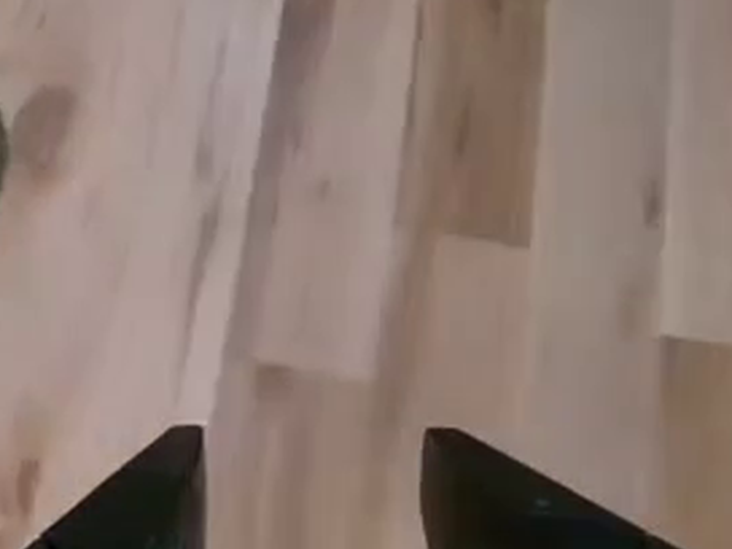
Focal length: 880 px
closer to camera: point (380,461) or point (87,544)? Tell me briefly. Pretty sure it's point (87,544).
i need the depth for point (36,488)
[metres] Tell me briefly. The camera is 0.228 metres from point (36,488).
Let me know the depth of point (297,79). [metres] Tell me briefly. It's roughly 0.280 metres from the lens.
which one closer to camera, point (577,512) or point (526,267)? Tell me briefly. Point (577,512) is nearer.
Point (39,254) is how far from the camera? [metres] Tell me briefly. Maybe 0.245 metres.
